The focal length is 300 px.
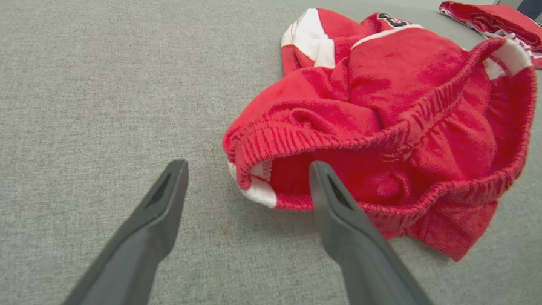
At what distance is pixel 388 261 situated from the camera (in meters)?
0.072

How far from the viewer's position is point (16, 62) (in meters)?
0.197

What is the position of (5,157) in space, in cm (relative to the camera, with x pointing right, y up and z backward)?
(-14.9, -0.3, -14.8)

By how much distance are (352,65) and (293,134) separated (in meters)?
0.097

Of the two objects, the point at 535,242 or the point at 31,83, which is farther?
the point at 535,242

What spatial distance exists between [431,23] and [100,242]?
1.690 feet

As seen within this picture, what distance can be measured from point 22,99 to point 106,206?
0.104 m

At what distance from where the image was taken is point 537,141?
0.958 feet

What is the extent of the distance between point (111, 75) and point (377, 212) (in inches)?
7.88

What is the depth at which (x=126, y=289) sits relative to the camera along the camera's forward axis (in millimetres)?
60

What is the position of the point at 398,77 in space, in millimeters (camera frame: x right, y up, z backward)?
(73, 43, -177)

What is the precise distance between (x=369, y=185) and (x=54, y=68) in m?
0.229

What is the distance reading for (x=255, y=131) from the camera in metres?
0.128

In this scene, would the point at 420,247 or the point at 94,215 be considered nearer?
the point at 94,215

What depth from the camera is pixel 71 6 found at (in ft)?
0.887

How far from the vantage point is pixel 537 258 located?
0.688ft

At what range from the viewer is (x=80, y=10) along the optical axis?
268mm

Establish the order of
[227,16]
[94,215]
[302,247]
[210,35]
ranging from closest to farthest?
[94,215], [302,247], [210,35], [227,16]

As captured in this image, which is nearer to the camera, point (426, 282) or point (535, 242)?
point (426, 282)

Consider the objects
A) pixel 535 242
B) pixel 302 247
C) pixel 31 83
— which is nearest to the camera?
pixel 302 247

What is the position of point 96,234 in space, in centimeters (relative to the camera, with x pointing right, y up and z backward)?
(-8.7, -4.1, -13.8)

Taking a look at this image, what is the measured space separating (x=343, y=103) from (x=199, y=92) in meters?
0.111

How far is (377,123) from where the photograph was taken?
0.164 metres
